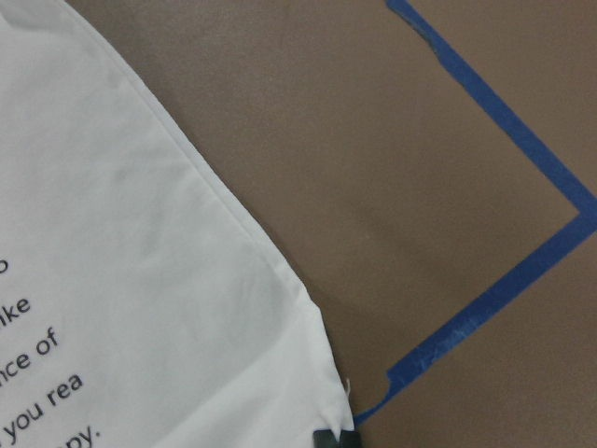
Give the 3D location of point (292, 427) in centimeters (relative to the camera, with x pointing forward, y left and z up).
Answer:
(17.9, 0.3, -8.5)

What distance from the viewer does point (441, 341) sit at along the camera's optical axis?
7.40 inches

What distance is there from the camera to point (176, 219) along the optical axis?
0.673 ft

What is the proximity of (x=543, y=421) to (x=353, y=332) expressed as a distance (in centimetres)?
8.6

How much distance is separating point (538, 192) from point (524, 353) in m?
0.072

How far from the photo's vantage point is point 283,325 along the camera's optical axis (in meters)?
0.190

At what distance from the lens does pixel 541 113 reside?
0.668ft

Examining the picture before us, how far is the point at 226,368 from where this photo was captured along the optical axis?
0.621ft

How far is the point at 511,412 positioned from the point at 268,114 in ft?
0.567

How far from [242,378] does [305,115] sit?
0.415 ft

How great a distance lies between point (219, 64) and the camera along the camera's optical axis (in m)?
0.221

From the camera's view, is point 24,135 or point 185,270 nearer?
point 185,270

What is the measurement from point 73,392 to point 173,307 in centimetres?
5.8

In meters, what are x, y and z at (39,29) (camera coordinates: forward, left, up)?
(0.232, 0.141, 0.104)

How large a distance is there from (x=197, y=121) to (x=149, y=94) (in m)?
0.029

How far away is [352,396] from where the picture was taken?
187mm

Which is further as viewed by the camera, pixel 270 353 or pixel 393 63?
pixel 393 63

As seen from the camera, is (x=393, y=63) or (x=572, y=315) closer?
(x=572, y=315)

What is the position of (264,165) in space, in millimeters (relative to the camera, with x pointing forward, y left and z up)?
(210, 17, 28)

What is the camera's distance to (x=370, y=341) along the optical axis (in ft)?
0.624

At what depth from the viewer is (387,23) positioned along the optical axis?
0.219m
